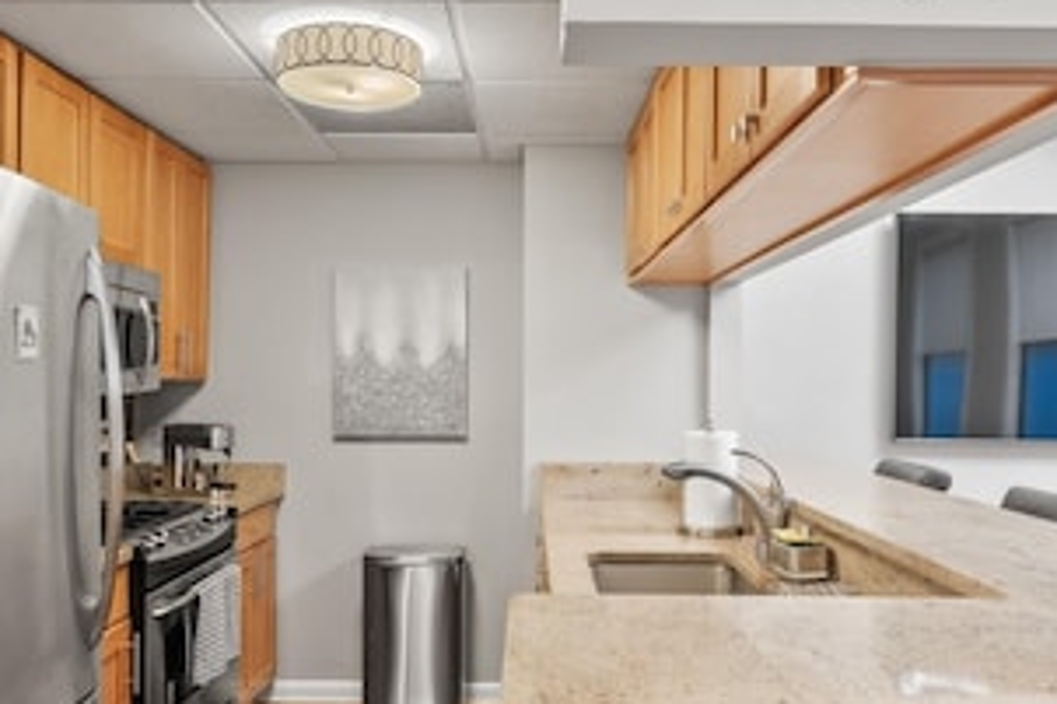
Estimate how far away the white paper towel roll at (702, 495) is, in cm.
294.8
